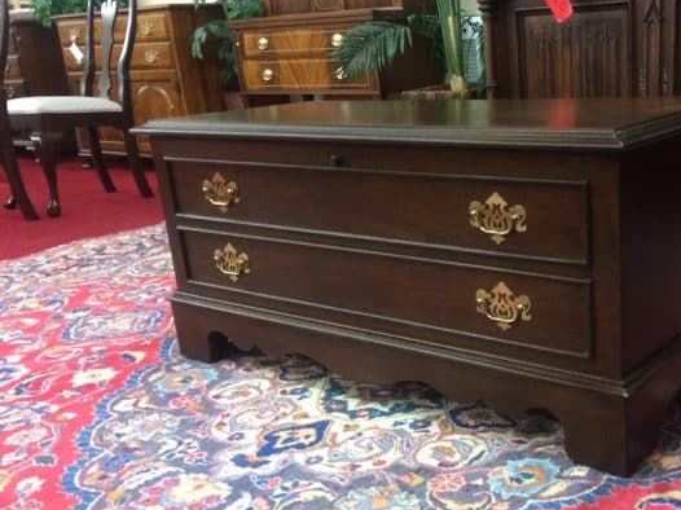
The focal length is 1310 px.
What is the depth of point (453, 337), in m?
2.676
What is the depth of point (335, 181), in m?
2.739
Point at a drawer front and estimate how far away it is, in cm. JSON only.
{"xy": [395, 207], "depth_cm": 267.3}
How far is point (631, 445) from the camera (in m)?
2.507
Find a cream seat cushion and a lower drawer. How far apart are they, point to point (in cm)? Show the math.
Cream seat cushion: at (60, 105), depth ≈ 474.4 cm
Lower drawer: at (396, 291), depth ≈ 272.7 cm
Difference in the image plane ≈ 154.1 cm
Depth difference = 474.4 - 272.7 = 201.7 cm
Distance = √(difference in the image plane² + depth difference²) = √(154.1² + 201.7²) = 253.8 cm
